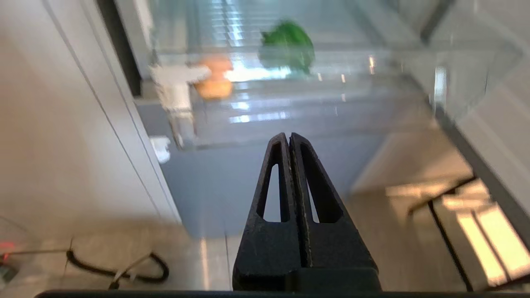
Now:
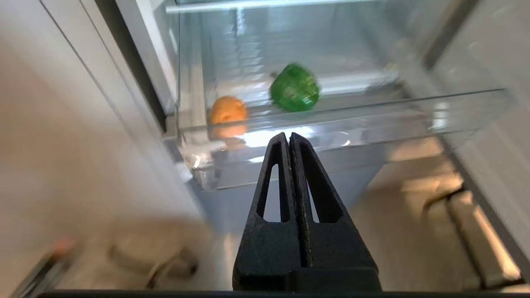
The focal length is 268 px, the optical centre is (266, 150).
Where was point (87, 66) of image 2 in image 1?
[48, 8]
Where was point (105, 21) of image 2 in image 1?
out of view
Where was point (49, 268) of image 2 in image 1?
out of view
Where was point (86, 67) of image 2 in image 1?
[46, 9]
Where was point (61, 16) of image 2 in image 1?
out of view
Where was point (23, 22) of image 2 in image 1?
out of view
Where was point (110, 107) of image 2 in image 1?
[74, 67]
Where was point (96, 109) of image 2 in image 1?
[57, 67]
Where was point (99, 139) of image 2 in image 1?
[59, 108]
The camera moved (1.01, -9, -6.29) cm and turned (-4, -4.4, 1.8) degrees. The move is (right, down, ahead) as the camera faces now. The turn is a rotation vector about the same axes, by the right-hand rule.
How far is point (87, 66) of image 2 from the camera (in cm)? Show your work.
Match in image 1: (48, 8)
Lens distortion: small
With the camera's turn undone = (48, 8) rotated by (4, 4.4, -1.8) degrees = (68, -1)
Disparity in y = -1 - 66 = -67 px
Pixels from centre = -1 - 150 = -151 px
Depth = (focal length × move down - pixels from centre × move ahead) / disparity = (268 × (-9) - (-151) × (-6.29)) / (-67) = (-2412 - 949.79) / (-67) = -3361.79 / (-67) = 50.2 cm
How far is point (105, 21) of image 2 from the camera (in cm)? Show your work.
Match in image 1: out of view, so can't triangulate
Depth ≈ 44.2 cm
